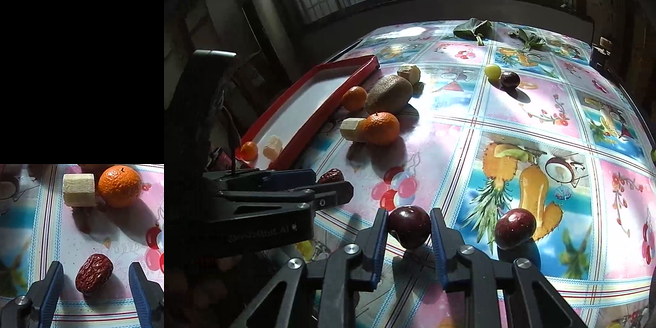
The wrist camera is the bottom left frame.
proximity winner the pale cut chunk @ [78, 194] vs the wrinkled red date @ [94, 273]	The wrinkled red date
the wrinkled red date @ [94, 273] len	1.1 inches
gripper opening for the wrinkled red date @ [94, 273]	0.7 inches
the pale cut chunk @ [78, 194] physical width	0.9 inches
